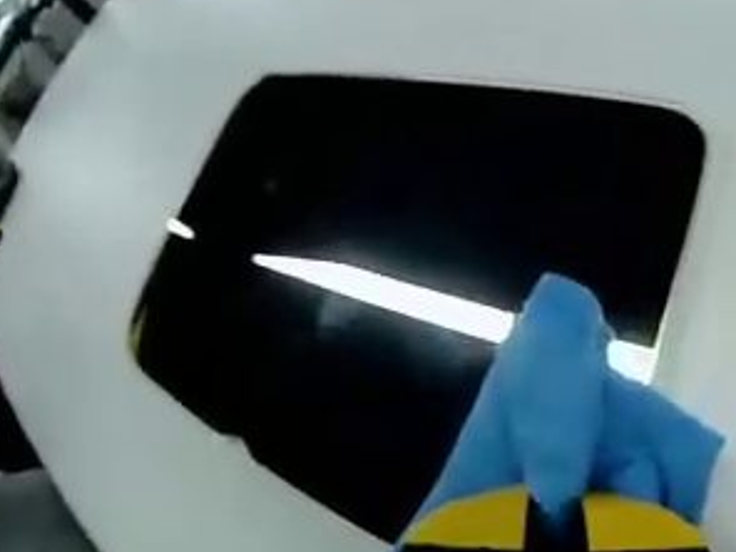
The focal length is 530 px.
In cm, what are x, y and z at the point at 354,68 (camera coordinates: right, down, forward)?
(-1.1, -9.7, 23.9)

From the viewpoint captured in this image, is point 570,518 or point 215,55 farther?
point 215,55

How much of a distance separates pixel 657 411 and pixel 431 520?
55 mm

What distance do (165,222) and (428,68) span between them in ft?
0.54

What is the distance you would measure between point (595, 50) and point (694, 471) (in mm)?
154

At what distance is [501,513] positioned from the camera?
0.09m

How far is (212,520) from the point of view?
0.19 meters

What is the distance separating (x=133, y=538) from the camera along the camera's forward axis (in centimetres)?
21.6

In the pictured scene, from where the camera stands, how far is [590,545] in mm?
77

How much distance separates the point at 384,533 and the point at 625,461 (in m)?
0.08

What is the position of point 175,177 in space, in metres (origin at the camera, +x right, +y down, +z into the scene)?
(-0.115, -0.054, 0.289)

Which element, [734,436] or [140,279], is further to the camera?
[140,279]

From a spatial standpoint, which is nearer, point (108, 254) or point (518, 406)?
point (518, 406)

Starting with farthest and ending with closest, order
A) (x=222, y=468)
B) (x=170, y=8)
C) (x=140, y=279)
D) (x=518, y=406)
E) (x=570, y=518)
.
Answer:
(x=170, y=8), (x=140, y=279), (x=222, y=468), (x=518, y=406), (x=570, y=518)

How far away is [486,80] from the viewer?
19.3 cm

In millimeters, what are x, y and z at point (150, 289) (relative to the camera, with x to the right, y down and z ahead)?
(-114, 8, 255)

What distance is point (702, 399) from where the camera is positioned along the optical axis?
0.12 meters

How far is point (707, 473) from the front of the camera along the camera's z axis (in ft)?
0.32

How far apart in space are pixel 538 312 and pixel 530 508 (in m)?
0.05

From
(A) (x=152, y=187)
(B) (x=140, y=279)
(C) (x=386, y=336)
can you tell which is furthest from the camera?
(A) (x=152, y=187)

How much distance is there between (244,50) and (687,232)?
279mm

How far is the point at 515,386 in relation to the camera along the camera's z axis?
0.12 m

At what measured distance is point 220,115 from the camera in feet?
0.95
